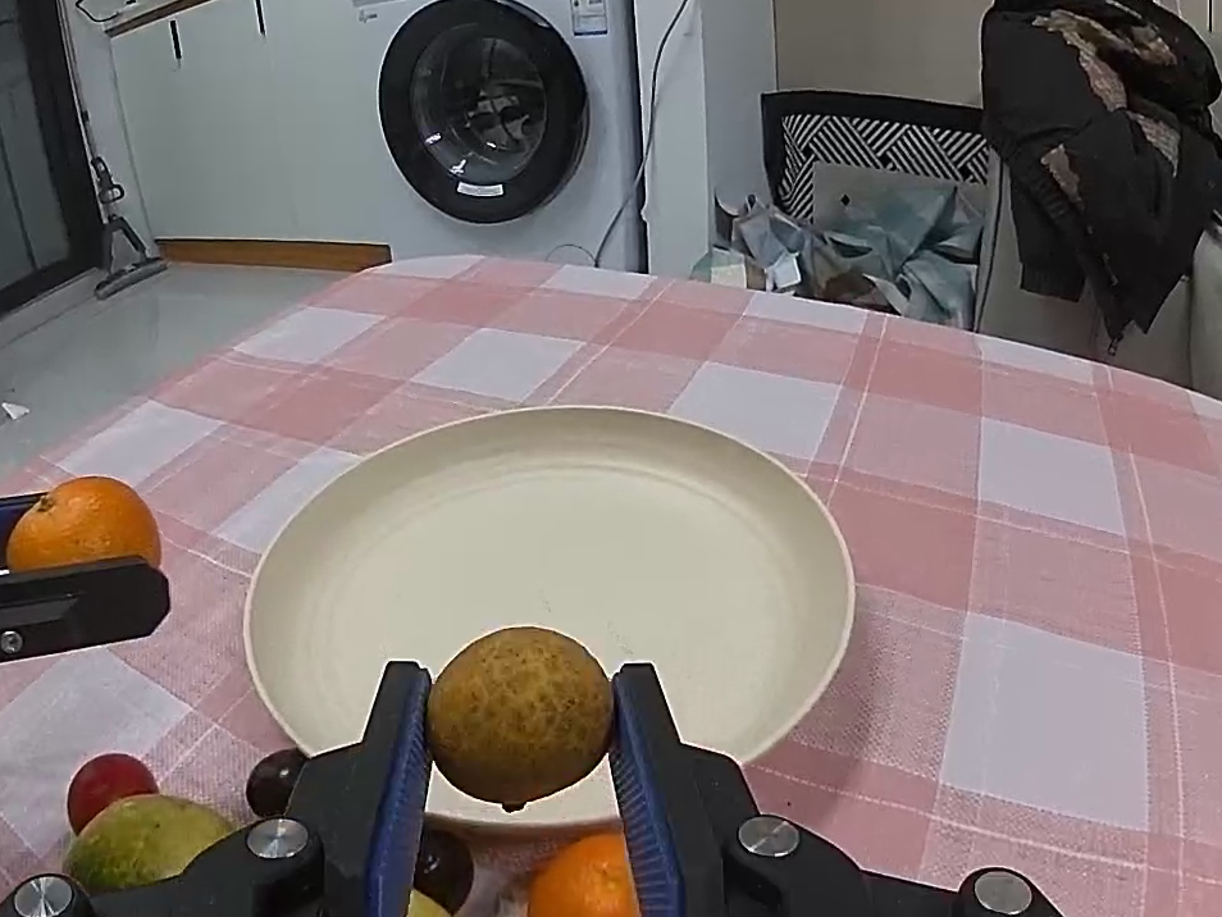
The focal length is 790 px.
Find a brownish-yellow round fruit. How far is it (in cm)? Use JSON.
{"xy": [519, 708], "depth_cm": 10.2}
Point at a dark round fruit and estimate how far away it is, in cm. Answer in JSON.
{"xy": [270, 772], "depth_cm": 19.2}
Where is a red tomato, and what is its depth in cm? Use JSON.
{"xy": [113, 778], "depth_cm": 19.0}
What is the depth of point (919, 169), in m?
1.476
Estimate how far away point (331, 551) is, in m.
0.289
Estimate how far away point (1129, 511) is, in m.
0.256
